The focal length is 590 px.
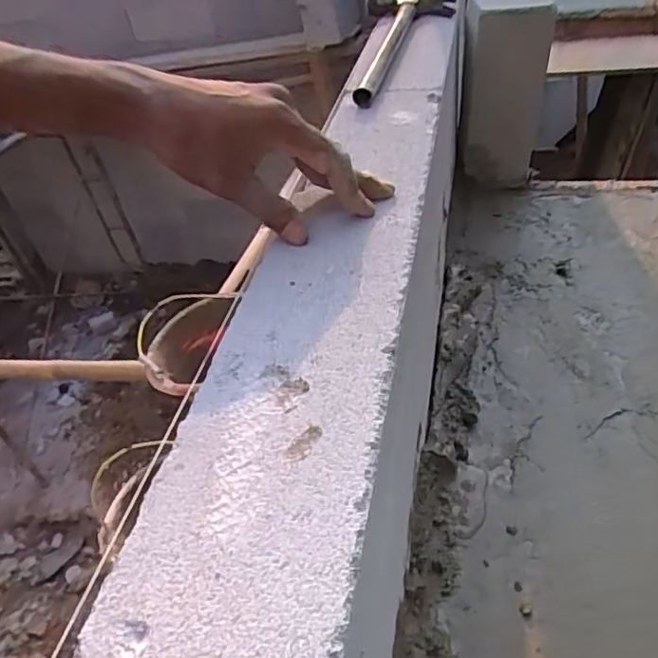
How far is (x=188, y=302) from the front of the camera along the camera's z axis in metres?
1.33

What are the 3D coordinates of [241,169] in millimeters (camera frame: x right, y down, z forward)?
(-55, -102, 392)

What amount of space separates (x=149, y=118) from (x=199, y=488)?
0.742 feet

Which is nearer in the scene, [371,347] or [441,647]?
[371,347]

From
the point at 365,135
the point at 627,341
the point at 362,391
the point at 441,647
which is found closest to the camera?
the point at 362,391

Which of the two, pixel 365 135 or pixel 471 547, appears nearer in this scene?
pixel 471 547

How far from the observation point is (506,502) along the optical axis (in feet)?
1.59

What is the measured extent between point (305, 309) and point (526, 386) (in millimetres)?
331

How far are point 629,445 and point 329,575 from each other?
1.329 ft

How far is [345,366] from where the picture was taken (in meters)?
0.30

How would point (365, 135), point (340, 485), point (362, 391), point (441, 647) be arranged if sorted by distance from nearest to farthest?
point (340, 485) < point (362, 391) < point (441, 647) < point (365, 135)

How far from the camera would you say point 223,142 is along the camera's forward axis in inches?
14.88

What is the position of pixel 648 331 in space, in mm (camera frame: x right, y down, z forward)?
(353, 3, 627)

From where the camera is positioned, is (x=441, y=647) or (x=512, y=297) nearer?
(x=441, y=647)

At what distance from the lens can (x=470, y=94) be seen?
0.90m

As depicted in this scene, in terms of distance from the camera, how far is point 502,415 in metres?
0.56

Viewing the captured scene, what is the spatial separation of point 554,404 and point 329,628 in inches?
16.77

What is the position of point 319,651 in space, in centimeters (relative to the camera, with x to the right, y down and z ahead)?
(-0.3, 11.1, 19.4)

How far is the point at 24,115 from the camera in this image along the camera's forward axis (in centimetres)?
37.5

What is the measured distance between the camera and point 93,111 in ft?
1.19

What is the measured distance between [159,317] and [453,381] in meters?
0.93

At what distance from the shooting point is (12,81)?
358 millimetres

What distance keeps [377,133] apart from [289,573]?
1.363 feet
